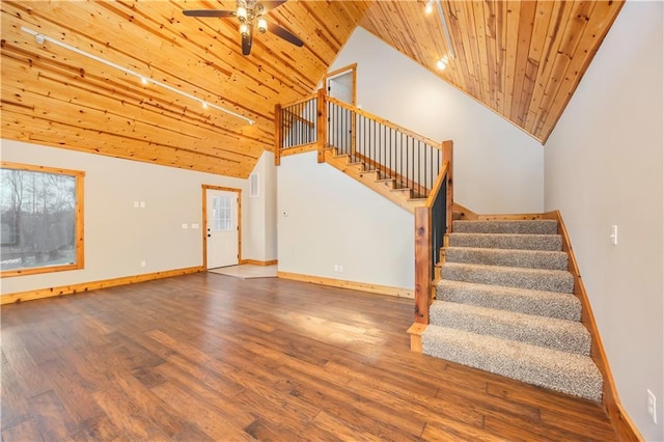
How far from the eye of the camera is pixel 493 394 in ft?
6.07

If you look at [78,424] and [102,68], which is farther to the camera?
[102,68]

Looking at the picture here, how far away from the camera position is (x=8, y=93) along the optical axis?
138 inches

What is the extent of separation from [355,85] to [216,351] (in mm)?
6026

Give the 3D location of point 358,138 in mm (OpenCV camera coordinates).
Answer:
(614, -1914, 6250)

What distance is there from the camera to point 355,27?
6.20 meters

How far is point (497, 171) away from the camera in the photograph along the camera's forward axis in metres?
4.59

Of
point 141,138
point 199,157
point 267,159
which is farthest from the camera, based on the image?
point 267,159

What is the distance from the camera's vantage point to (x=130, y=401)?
181cm

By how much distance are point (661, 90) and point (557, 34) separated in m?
1.01

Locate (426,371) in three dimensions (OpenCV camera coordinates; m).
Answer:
(0.75, 1.19, 2.13)

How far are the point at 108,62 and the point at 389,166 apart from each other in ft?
15.3

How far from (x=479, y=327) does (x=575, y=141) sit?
194cm

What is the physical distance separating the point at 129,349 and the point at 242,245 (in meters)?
4.91

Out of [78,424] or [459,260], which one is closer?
[78,424]

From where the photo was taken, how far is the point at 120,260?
5.24 m

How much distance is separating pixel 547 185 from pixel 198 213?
22.6 ft

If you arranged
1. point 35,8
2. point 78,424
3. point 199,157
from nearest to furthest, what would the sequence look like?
1. point 78,424
2. point 35,8
3. point 199,157

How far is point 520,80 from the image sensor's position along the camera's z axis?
9.32ft

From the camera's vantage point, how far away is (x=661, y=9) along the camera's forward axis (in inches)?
46.7

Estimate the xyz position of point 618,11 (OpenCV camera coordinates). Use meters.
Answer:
(1.66, -1.21, 1.55)

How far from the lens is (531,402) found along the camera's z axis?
1.77 m

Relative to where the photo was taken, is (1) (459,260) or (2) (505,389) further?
(1) (459,260)
